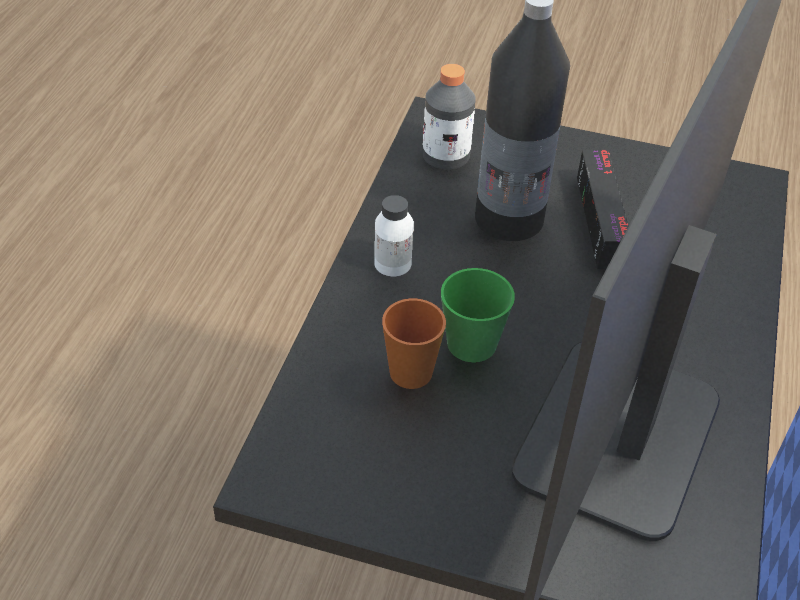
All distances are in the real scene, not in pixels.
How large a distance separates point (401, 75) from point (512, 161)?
6.542 feet

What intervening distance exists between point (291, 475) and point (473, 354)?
245 millimetres

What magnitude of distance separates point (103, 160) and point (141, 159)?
0.325ft

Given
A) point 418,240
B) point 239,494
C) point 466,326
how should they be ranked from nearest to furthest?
point 239,494 → point 466,326 → point 418,240

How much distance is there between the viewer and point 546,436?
113.2 cm

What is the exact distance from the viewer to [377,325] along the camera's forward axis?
1247mm

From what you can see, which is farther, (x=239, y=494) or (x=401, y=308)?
(x=401, y=308)

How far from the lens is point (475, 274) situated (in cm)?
120.3

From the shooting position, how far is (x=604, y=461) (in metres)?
1.11

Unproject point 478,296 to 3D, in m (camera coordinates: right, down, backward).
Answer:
(0.088, -0.004, -1.221)

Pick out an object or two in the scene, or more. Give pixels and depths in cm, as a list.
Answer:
- cup [412,328]: 118.6 cm

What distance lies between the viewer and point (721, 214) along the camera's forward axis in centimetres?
140.0

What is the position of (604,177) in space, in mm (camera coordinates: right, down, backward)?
(258, -154, -1371)

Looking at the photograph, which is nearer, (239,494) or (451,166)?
(239,494)

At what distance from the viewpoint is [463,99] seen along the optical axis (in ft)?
4.53

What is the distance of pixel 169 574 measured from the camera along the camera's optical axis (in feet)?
6.69

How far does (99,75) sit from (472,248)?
212.4 centimetres

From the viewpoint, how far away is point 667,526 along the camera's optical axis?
3.478 feet
